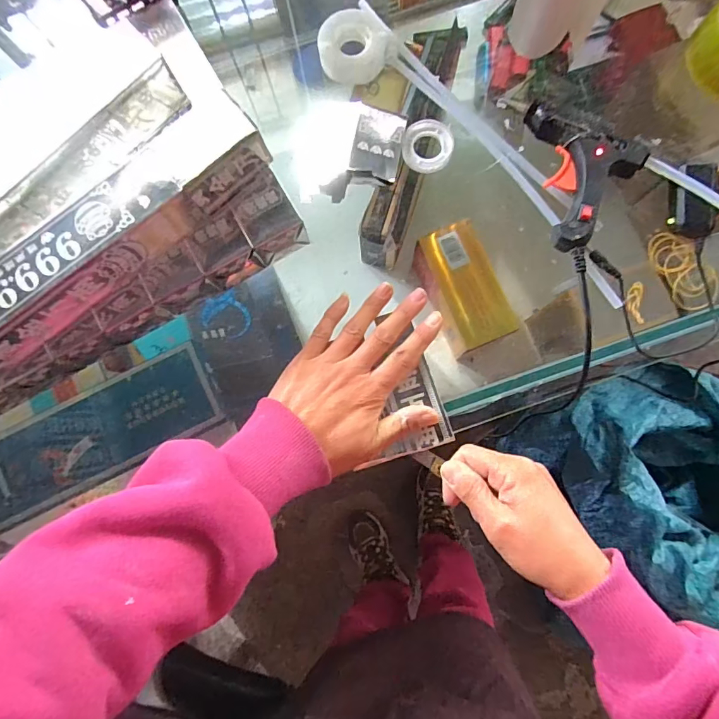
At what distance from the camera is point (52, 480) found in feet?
1.513

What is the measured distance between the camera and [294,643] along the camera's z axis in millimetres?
1082

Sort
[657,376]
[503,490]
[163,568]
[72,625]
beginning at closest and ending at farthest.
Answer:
[72,625]
[163,568]
[503,490]
[657,376]

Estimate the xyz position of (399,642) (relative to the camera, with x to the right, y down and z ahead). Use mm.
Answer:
(53, 377, 590)

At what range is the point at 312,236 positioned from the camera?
60.1 centimetres

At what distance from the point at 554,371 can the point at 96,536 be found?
1.065 ft

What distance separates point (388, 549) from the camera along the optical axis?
1056mm

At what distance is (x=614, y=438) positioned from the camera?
0.874 m

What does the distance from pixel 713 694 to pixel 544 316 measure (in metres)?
0.410

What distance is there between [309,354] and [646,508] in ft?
2.466

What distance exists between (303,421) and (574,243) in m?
0.243

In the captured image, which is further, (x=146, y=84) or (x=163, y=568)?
(x=146, y=84)

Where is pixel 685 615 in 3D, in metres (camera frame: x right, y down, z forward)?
(0.611, 0.479, 0.831)

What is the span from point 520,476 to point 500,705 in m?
0.376

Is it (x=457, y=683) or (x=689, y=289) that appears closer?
(x=689, y=289)

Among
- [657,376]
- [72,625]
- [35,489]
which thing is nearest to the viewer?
[72,625]

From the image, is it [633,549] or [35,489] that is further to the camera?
[633,549]

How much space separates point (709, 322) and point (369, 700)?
506mm

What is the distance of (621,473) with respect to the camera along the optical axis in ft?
2.712

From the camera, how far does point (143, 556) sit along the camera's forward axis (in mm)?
236

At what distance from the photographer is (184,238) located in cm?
32.8

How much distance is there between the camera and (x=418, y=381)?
0.349m

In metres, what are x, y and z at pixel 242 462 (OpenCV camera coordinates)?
(-0.074, 0.065, 0.280)
